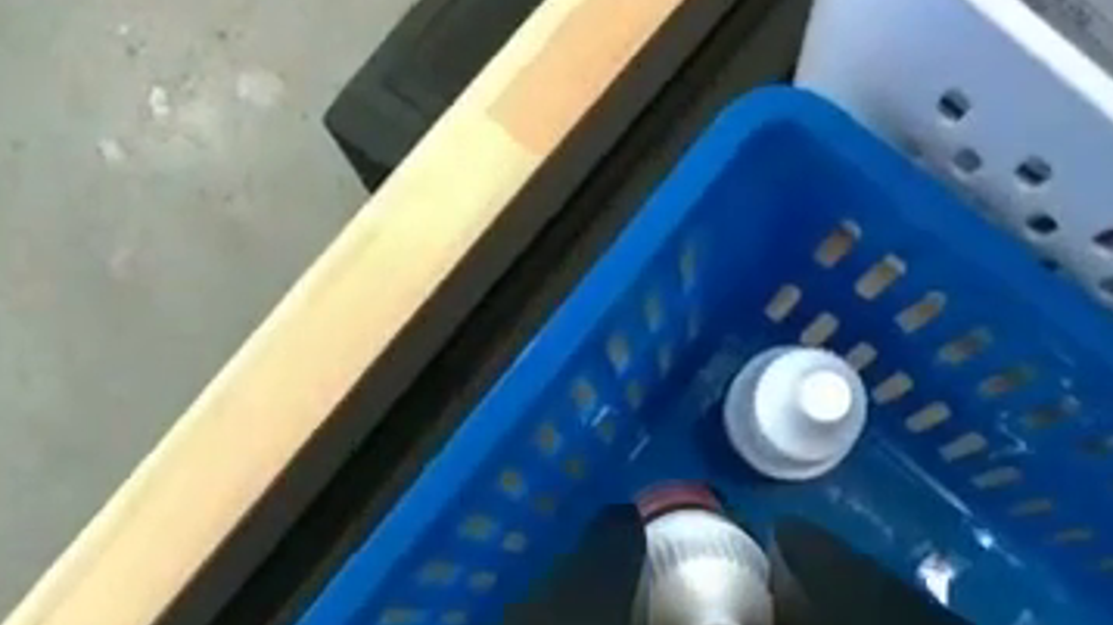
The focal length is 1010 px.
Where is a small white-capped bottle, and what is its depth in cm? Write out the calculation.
Pixel: (794, 412)
Edges: (752, 467), (836, 355)
Span in pixels = √((836 - 752)² + (467 - 355)²) = 140 px
Physical span ≈ 1.7 cm
Depth = focal length · physical span / span in pixels = 1010 · 1.7 / 140 = 12.3 cm
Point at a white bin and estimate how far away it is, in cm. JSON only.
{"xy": [931, 54], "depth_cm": 9.8}
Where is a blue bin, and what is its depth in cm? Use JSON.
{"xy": [1061, 486], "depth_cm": 14.0}
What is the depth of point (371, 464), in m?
0.150
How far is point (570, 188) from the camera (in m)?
0.152
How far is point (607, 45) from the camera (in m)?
0.161
